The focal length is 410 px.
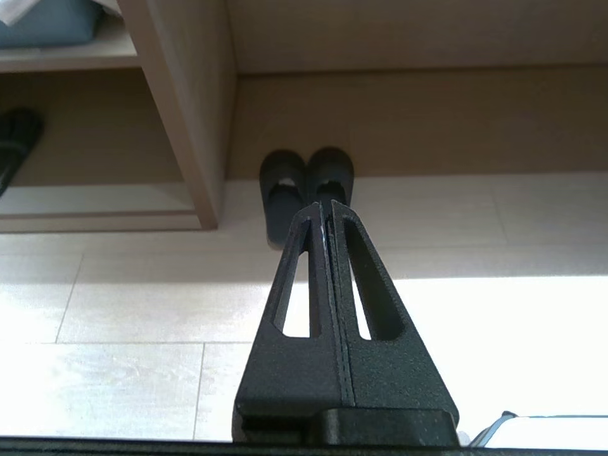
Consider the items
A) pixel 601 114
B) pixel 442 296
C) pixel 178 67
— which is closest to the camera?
pixel 178 67

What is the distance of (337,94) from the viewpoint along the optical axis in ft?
3.623

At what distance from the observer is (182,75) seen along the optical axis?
2.046 ft

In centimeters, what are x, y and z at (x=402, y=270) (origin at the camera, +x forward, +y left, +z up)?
(83.3, -19.7, -8.4)

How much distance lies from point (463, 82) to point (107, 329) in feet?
3.463

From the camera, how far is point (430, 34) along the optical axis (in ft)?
3.506

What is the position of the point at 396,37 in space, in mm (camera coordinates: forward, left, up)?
(1073, -237, 491)

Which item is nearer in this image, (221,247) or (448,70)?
(221,247)

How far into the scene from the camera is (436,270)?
2.731 feet

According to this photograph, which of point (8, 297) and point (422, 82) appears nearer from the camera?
point (8, 297)

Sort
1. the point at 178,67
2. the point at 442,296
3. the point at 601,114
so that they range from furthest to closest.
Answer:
the point at 601,114 > the point at 442,296 > the point at 178,67

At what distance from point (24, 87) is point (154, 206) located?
1.838ft

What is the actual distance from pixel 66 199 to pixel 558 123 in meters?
1.162

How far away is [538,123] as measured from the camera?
104.1cm

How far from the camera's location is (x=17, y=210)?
2.740 ft

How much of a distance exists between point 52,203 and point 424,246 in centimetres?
77.8

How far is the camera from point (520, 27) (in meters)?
1.059

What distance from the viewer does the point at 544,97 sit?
3.576 ft

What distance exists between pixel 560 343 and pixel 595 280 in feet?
0.534

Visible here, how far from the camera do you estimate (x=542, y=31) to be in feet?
3.501

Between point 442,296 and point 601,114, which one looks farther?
point 601,114

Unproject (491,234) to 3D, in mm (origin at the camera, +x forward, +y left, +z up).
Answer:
(874, -390, -14)

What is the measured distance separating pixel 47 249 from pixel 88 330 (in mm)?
230
